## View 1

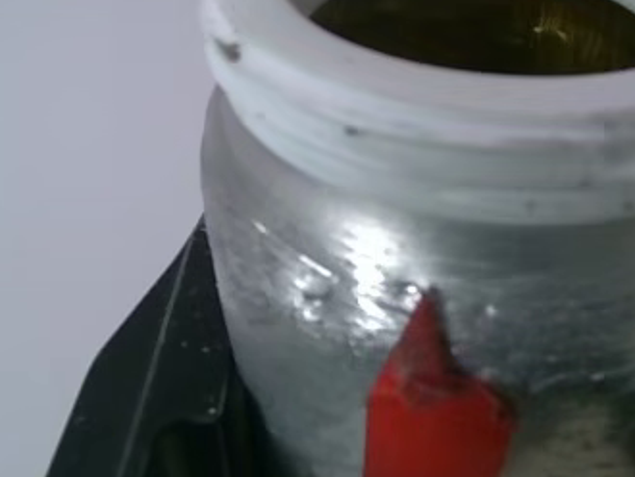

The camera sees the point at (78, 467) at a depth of 2 inches.
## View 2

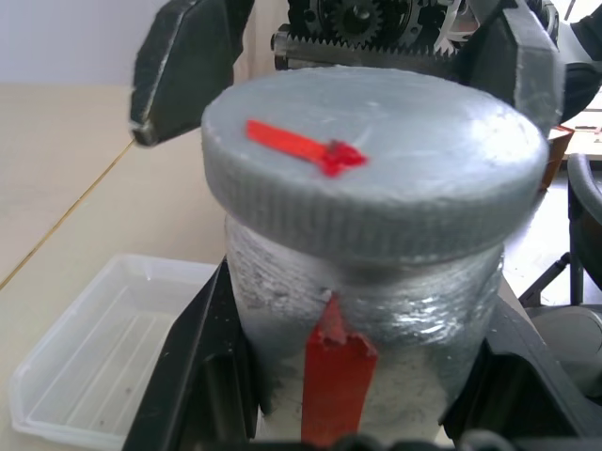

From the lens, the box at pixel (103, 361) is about 9 inches away.
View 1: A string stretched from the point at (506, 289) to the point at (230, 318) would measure 1 inch.
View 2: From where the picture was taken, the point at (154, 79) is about 3 inches away.
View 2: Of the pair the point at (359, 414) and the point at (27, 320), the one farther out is the point at (27, 320).
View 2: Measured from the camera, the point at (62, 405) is 8 inches away.
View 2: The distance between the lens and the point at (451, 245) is 2 inches.
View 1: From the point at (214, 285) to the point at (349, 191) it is 1 inch.
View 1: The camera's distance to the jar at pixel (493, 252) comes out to 2 inches.
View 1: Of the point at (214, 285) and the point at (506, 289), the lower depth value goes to the point at (506, 289).
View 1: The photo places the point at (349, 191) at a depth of 2 inches.
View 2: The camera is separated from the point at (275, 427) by 3 inches.
